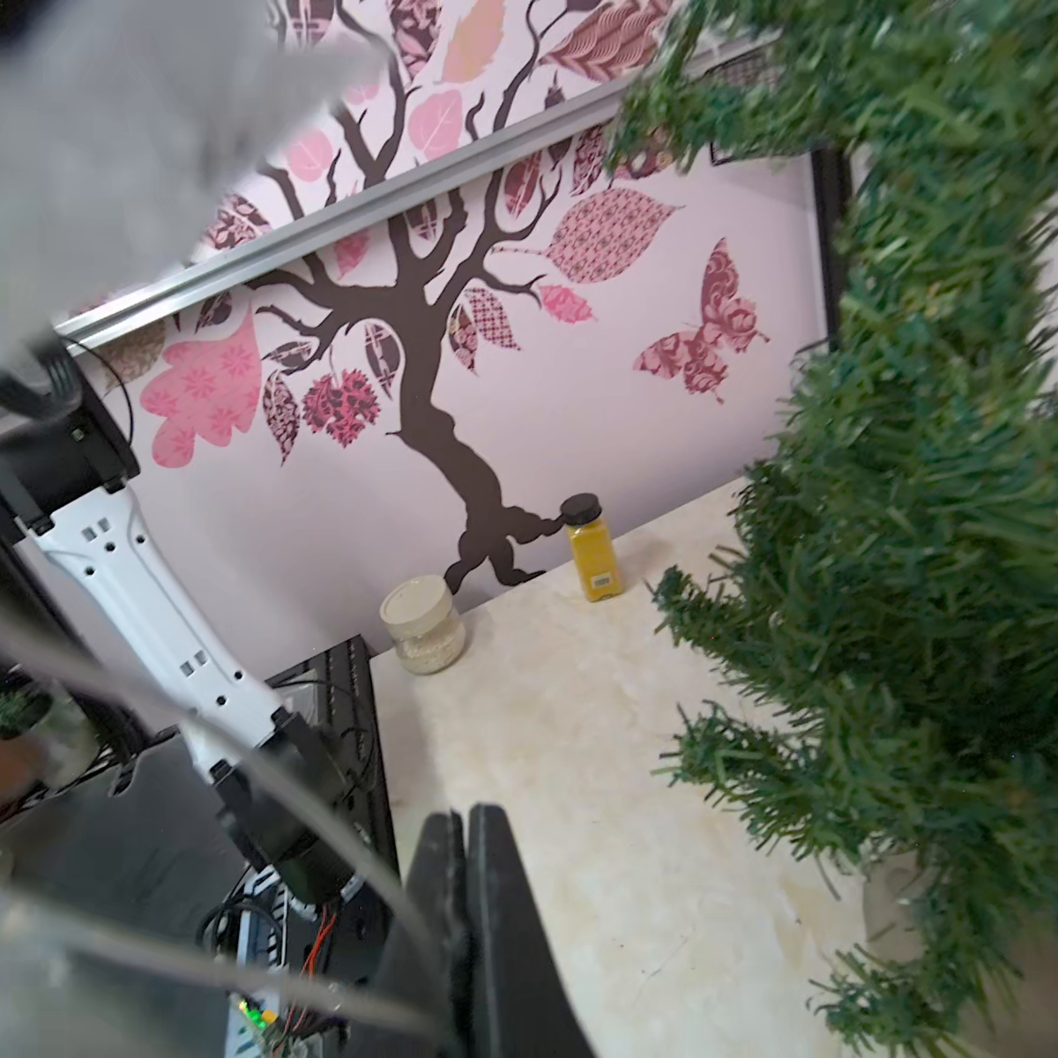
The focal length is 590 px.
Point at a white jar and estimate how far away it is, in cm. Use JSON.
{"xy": [421, 619], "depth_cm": 63.1}
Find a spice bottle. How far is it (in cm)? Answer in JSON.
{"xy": [580, 512], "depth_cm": 62.8}
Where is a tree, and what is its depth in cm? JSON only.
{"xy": [1021, 600], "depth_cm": 15.9}
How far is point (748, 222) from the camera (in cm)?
72.6
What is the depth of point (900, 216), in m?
0.155
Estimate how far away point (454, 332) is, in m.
0.686
